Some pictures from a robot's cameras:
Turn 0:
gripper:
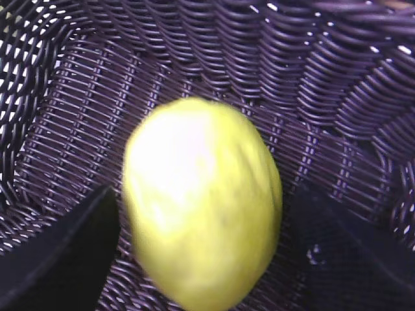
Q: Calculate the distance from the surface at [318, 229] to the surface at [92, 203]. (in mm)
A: approx 70mm
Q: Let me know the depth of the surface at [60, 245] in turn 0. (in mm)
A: 81mm from the camera.
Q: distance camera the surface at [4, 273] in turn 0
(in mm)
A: Close to 68mm.
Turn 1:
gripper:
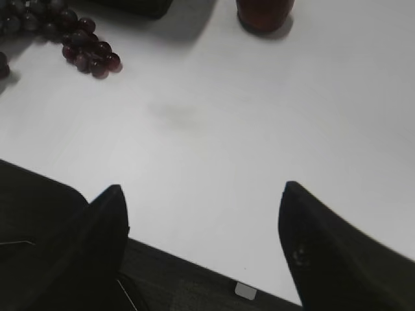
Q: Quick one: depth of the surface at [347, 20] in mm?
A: I'd say 370mm.
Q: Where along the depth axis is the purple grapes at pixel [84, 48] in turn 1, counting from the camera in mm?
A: Around 329mm.
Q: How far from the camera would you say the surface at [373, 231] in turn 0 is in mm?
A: I'd estimate 84mm.
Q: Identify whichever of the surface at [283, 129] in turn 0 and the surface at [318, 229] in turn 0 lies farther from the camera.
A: The surface at [283, 129] in turn 0 is further away.
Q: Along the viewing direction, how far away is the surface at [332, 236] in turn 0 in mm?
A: The depth is 86mm.
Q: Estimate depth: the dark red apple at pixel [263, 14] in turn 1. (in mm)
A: Its depth is about 335mm.
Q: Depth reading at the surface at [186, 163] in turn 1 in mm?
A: The surface at [186, 163] in turn 1 sits about 296mm away.
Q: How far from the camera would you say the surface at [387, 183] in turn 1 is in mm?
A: Close to 290mm.
